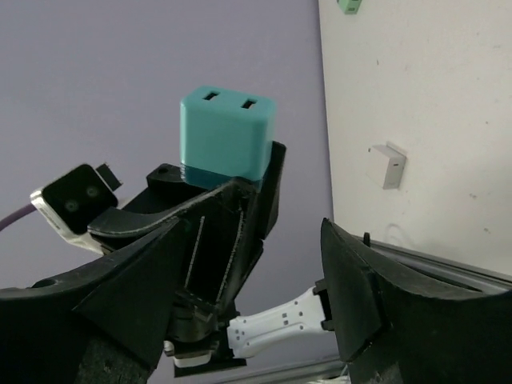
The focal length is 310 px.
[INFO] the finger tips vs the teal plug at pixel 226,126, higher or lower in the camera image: lower
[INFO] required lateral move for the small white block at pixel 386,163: right
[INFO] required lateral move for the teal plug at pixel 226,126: left
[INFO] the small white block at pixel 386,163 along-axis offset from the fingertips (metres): 0.261
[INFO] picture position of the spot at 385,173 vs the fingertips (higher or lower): higher
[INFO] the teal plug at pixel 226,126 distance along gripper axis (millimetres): 27
